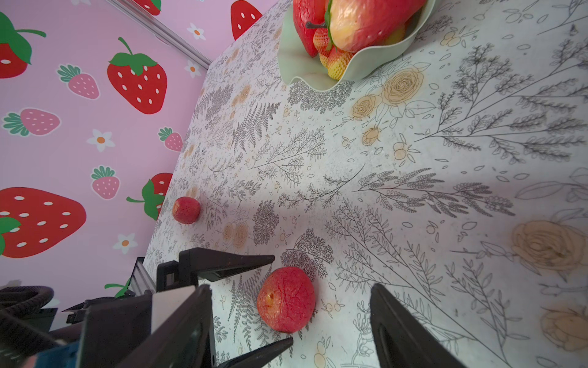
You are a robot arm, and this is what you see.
<question>Would you mind estimating how wide the rough red round fruit @ 286,300 is? Give it in meters. Round it.</question>
<answer>around 0.05 meters</answer>
<question>what's the real distance the pale green fruit bowl @ 301,67 to the strawberry @ 137,77
Give it in meters. Round it.</question>
<answer>around 0.71 meters</answer>
<question>How far from the camera would you say the strawberry @ 137,77 is? Give it in meters. Round it.</question>
<answer>around 0.70 meters</answer>
<question>How far from the camera would you say the rough red round fruit @ 286,300 is? Give it in meters. Round it.</question>
<answer>around 0.18 meters</answer>
